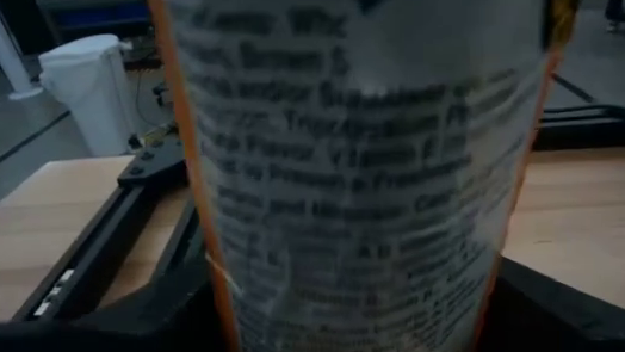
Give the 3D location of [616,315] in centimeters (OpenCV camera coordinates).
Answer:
(4.9, 2.3, 6.2)

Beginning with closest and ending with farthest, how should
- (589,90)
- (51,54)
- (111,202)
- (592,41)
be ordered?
(111,202) → (51,54) → (589,90) → (592,41)

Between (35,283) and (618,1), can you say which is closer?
(35,283)

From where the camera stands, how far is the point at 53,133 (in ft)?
9.008

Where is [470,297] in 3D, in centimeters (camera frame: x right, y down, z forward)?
(2.8, 2.2, 6.8)

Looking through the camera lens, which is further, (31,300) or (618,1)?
(618,1)

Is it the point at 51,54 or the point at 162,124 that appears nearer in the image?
the point at 51,54

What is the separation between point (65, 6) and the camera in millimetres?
3737

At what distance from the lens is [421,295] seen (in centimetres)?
6.1

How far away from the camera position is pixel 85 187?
29.3 centimetres

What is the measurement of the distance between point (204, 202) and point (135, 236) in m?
0.195

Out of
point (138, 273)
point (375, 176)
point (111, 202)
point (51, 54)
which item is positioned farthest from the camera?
point (51, 54)

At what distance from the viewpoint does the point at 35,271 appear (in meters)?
0.218

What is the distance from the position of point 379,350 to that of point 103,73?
2.404 m

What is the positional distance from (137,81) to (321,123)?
356.6cm

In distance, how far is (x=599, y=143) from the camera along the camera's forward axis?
273 mm

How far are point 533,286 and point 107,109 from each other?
249.2 centimetres

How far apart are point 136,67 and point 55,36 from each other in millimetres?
1074

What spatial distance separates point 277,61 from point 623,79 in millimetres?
3341

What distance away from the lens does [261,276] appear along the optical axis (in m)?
0.060

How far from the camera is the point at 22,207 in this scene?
279mm

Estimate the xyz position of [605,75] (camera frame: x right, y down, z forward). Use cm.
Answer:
(202.7, -69.3, 267.0)

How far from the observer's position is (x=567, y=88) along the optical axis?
8.376ft
